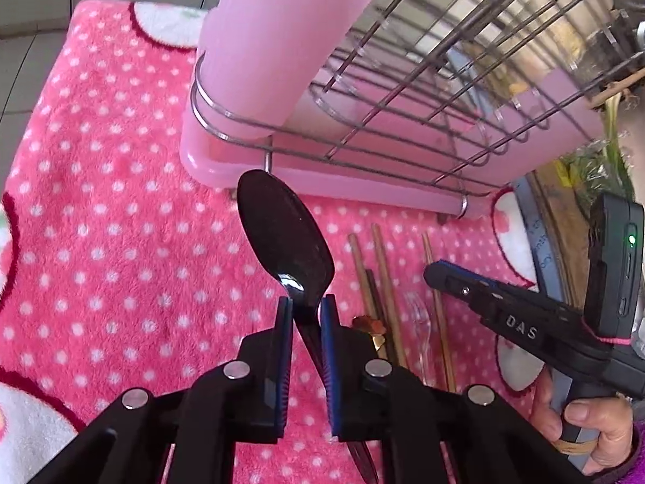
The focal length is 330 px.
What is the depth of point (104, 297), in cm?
15.3
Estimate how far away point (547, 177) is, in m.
0.415
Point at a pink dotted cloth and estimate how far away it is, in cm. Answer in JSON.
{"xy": [129, 277], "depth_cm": 16.4}
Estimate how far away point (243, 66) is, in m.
0.132
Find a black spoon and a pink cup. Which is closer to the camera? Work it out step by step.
Black spoon: pixel (288, 243), depth ≈ 13.7 cm
Pink cup: pixel (288, 5), depth ≈ 10.0 cm
Comparison: 10.0 < 13.7
Closer: pink cup
